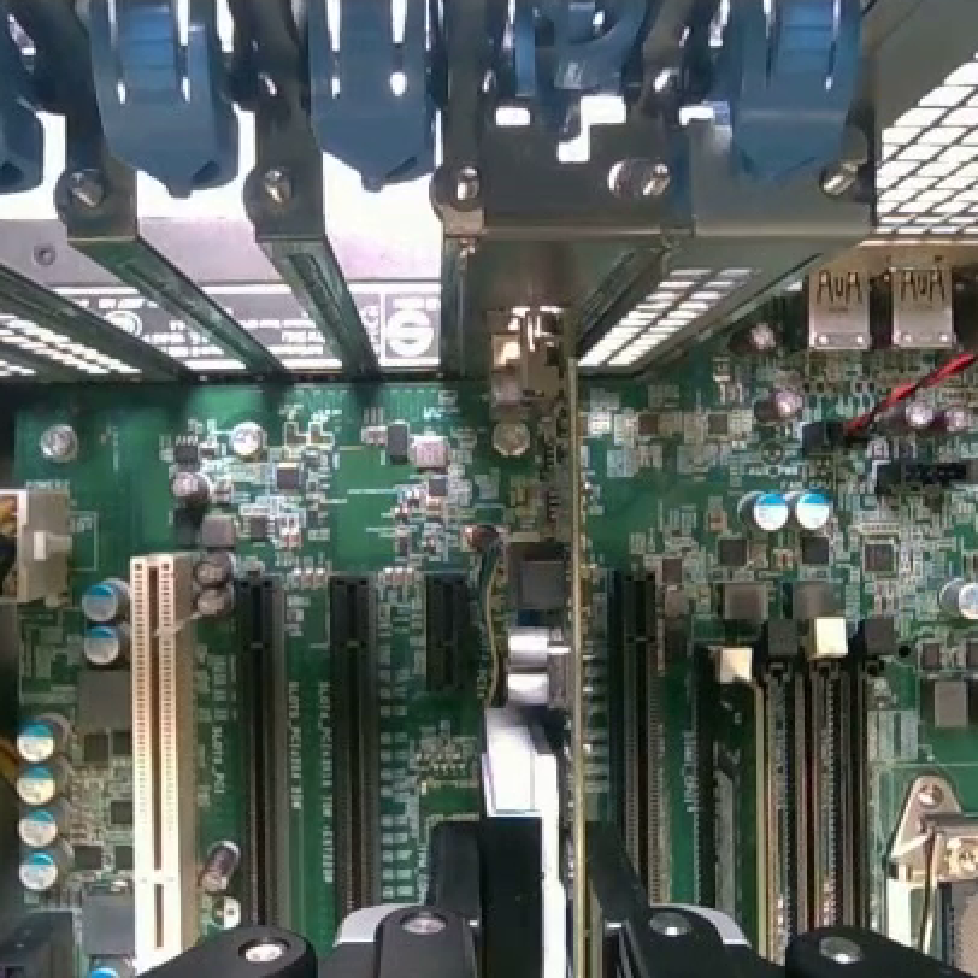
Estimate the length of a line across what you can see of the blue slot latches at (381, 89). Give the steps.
Actual span ≈ 1.1 cm
Opposite edges: (310, 93), (426, 88)
Apparent span = √((426 − 310)² + (93 − 88)²) = 116 px
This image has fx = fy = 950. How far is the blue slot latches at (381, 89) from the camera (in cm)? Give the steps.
Depth = focal length × actual span / apparent span = 950 × 1.1 / 116 = 9.0 cm
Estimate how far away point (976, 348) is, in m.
0.199
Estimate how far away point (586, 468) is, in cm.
21.2
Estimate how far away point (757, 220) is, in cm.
10.3
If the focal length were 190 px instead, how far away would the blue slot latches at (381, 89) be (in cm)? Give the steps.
Depth = focal length × actual span / apparent span = 190 × 1.1 / 116 = 1.8 cm
